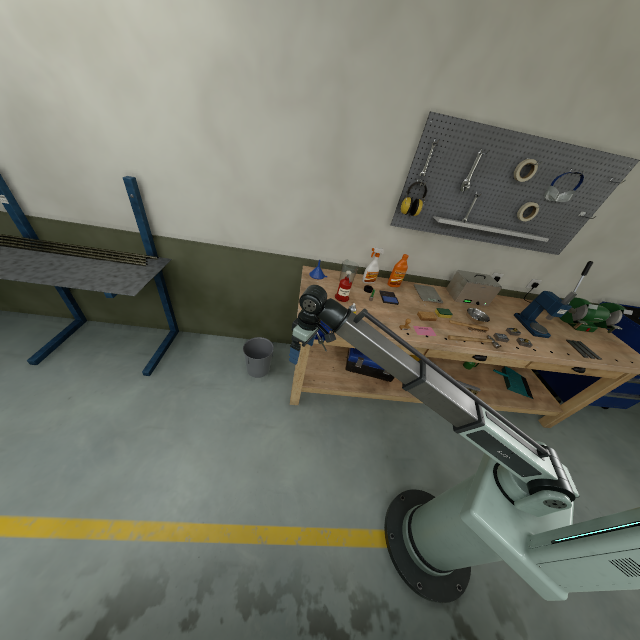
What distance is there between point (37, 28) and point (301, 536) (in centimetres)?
280.1

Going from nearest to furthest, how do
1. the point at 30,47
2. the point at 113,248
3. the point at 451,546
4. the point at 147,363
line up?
the point at 451,546 → the point at 30,47 → the point at 113,248 → the point at 147,363

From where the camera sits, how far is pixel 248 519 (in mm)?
1360

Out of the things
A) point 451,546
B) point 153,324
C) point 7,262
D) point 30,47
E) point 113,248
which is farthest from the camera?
point 153,324

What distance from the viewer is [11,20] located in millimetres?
1093

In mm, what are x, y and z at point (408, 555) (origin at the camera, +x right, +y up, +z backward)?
(481, -1281, -1322)

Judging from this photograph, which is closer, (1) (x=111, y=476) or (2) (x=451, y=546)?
(2) (x=451, y=546)

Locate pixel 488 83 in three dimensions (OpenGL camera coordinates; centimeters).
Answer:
(84.8, 119.0, -122.3)

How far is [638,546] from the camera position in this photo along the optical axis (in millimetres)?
519

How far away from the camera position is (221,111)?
1.29m

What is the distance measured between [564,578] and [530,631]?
1084mm

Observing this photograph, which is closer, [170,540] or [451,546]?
[451,546]

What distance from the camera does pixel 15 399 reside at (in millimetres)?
1626

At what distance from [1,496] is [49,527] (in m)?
0.34

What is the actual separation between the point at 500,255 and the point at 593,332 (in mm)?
904

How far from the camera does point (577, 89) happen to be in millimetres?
1237

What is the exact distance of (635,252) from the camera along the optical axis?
5.919ft

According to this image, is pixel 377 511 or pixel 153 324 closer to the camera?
pixel 377 511

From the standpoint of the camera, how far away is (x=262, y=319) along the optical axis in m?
2.21

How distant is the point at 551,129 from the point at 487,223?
1.709ft

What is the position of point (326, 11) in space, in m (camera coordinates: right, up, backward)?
(0.029, 1.366, -1.076)

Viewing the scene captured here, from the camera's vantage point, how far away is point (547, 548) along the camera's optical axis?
0.68 meters

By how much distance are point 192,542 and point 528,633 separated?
174.5 centimetres
